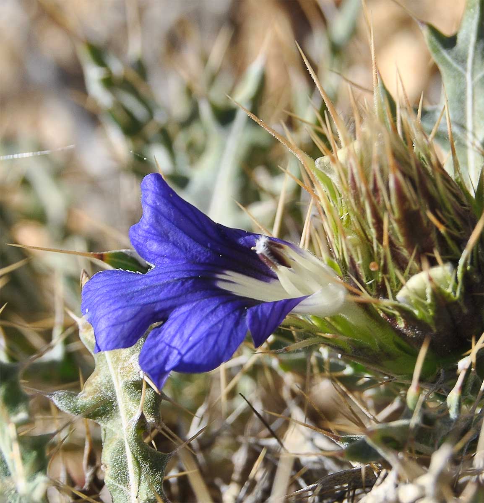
Q: how far away is the white flower throat seen at column 290, row 279 from the camera in this shot
Report lengths in metres.
A: Around 0.099 m
Q: Tell me the distance between the camera and the flower petal seen at column 189, row 234. Report lengths in metres.
A: Around 0.100 m
Q: i need the depth for the lower petal lobe seen at column 138, row 301
Report lengths in metres.
A: Around 0.094 m
Q: I want to know how far point column 434, row 383 is from the camera. Report lengths in metres.
A: Around 0.098 m
Q: In three-dimensional space, how far apart are the flower petal seen at column 189, row 234 and the lower petal lobe seen at column 138, row 301 (metres)?
A: Around 0.010 m
Q: Let me know whether point column 407, row 203 is farther from the camera than 0.045 m.
A: Yes
